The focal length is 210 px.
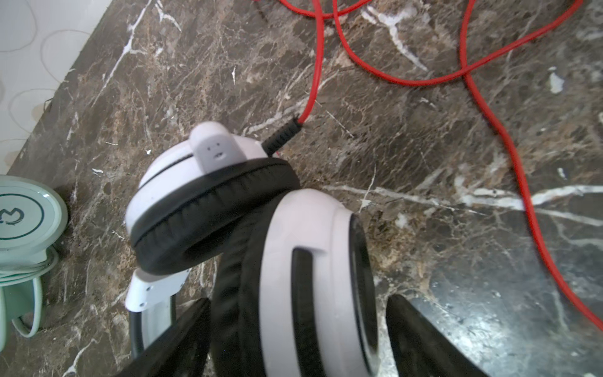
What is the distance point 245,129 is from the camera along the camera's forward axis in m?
0.20

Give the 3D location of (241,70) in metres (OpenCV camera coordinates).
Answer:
(-0.058, -0.106, 0.209)

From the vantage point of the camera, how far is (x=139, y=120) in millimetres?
262

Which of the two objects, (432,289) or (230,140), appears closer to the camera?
(230,140)

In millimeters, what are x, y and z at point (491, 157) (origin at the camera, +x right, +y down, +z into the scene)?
(118, -16, 130)

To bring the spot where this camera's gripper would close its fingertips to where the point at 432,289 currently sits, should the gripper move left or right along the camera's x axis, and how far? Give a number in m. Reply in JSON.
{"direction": "right", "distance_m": 0.086}

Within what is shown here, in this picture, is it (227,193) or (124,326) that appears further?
(124,326)

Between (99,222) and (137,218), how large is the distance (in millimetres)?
252

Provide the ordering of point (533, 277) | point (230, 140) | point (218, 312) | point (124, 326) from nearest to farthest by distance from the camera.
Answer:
1. point (218, 312)
2. point (230, 140)
3. point (533, 277)
4. point (124, 326)

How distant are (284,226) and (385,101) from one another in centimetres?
12.3

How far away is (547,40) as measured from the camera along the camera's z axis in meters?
0.12

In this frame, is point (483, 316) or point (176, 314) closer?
point (483, 316)

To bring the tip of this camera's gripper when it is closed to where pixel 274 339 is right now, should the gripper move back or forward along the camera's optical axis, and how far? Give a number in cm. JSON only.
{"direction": "back", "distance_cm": 2.4}

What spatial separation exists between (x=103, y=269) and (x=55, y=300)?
118 mm

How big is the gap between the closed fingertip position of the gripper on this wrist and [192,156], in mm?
81

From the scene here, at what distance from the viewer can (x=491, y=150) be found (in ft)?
0.43

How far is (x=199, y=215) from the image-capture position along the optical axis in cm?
9.4

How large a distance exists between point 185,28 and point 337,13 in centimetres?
18.4

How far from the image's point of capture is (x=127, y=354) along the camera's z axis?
0.24 m

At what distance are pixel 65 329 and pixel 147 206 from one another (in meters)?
0.35

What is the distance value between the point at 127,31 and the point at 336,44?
30.3 centimetres

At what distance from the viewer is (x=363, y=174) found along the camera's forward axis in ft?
0.52

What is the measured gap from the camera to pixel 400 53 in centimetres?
15.5

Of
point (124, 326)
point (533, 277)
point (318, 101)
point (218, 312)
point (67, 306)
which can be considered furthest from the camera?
point (67, 306)

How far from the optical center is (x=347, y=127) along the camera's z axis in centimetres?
16.5

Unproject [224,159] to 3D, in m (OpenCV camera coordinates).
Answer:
(-0.036, -0.012, 0.099)

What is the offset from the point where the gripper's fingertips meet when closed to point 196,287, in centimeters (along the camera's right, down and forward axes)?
(-10.2, 4.3, 11.3)
